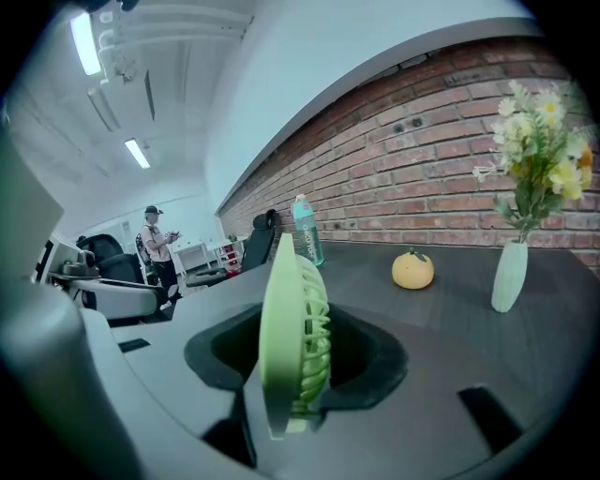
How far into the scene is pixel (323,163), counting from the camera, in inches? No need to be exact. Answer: Roughly 27 in.
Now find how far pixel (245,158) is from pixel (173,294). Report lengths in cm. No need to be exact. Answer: Straight line: 122 cm.
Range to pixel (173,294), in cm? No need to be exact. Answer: Approximately 79 cm.
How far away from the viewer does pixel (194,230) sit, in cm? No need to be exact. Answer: The camera is 350 cm from pixel (194,230).
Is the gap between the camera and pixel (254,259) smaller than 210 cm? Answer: Yes
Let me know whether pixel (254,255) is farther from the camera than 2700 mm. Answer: No
